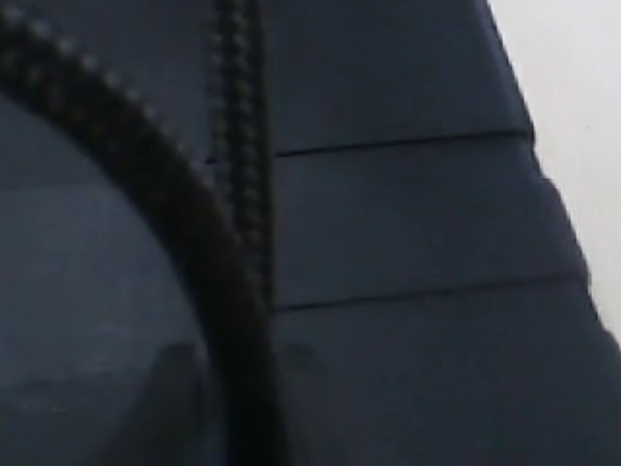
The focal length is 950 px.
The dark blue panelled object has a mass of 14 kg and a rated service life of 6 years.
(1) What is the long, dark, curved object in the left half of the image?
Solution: A cord or cable
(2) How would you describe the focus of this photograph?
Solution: The photograph is blurry and lacks fine detail.
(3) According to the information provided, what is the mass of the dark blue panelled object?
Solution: 14 kg
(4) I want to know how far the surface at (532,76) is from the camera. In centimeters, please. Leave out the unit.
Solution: 30.9
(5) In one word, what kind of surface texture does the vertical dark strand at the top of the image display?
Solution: Braided
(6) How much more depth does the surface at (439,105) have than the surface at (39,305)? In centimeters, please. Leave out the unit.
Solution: 3.5
